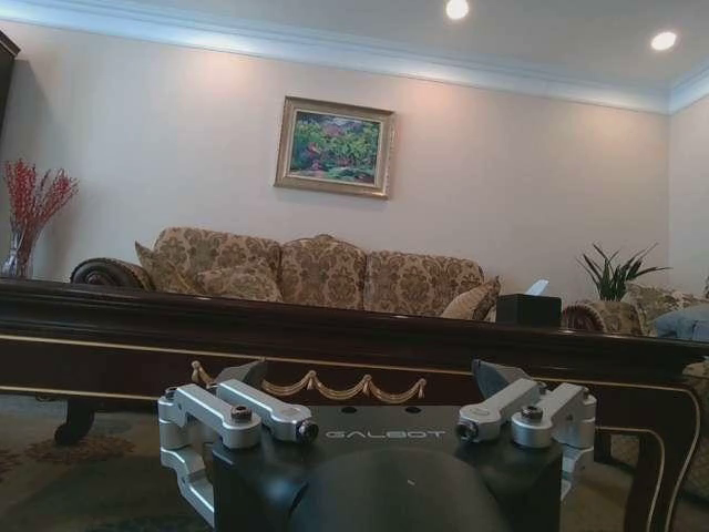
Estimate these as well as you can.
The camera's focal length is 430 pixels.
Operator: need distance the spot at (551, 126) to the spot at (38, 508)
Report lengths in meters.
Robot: 3.51 m
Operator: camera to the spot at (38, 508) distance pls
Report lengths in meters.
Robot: 0.97 m
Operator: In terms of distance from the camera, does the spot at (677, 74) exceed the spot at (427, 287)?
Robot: yes
